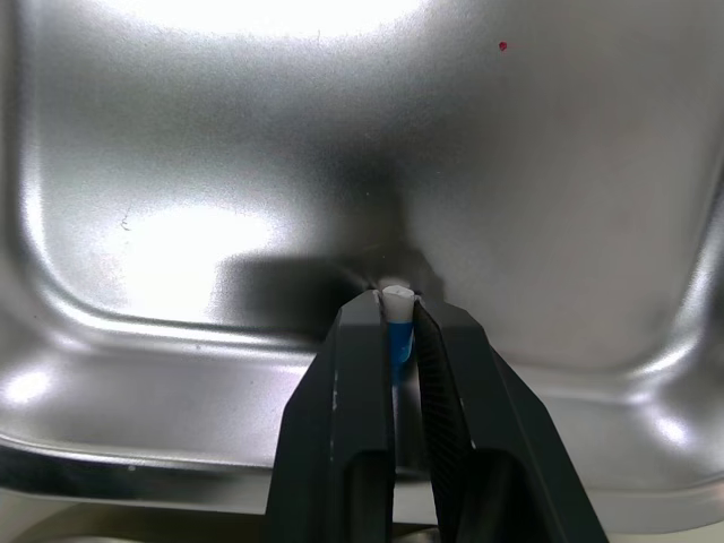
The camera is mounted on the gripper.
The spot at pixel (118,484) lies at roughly 9 cm from the camera.
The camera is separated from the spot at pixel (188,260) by 10 cm.
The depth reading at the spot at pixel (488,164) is 10 cm.
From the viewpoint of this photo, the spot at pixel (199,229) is 10 cm away.
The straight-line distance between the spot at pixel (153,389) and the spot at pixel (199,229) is 4 cm.
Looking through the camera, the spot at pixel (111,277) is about 10 cm away.
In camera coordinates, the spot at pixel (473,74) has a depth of 9 cm.
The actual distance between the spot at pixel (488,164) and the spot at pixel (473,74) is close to 2 cm.
